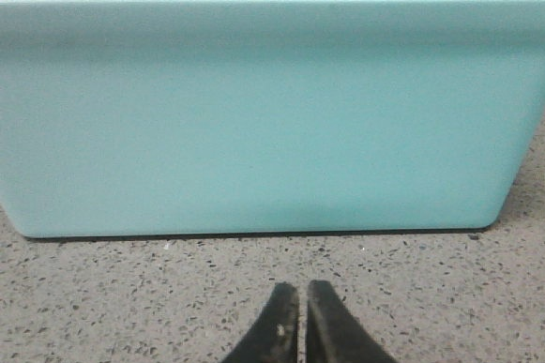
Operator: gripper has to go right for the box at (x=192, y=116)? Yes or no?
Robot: No.
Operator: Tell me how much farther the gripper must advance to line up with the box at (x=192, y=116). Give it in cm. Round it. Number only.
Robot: 8
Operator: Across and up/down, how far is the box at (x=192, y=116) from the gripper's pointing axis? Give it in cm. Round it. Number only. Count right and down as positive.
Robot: [-4, -4]
